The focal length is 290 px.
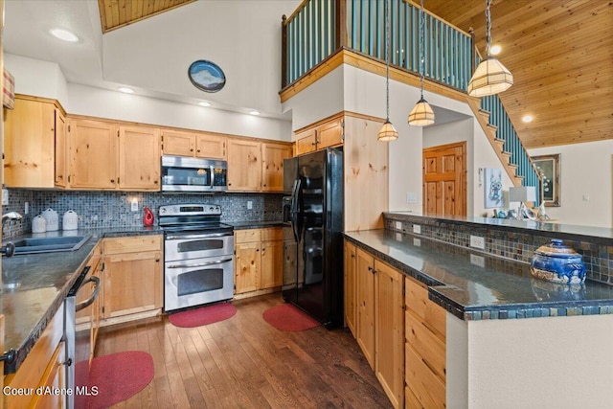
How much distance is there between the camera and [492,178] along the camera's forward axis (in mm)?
4145

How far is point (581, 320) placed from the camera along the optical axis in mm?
1034

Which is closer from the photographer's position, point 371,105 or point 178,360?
point 178,360

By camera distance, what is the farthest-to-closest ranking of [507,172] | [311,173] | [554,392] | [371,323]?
[507,172] > [311,173] > [371,323] > [554,392]

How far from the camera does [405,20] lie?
3.59 meters

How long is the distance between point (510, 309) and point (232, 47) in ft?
13.4

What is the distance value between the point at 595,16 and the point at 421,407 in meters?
5.96

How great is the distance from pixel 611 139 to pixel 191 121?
8169 mm

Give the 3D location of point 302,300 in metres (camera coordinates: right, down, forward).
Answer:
(-0.05, 1.08, 3.21)

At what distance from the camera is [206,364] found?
2.25 metres

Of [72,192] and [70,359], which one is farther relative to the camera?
[72,192]

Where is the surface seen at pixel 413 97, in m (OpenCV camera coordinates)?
(1.31, -1.32, 3.50)

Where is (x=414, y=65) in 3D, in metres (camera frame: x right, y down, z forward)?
(1.34, -1.73, 3.55)

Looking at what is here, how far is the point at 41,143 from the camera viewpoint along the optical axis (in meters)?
2.49

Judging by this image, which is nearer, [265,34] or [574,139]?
[265,34]

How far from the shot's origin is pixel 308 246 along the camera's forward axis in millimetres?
3086

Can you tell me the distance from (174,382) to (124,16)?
3.49 metres

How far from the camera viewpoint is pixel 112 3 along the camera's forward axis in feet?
8.90

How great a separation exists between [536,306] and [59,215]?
4.08 m

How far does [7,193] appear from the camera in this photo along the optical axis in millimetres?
2455

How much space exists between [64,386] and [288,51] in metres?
4.24

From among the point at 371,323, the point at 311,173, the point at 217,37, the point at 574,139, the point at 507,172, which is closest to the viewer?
the point at 371,323

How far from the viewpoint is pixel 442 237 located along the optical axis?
2.22 m
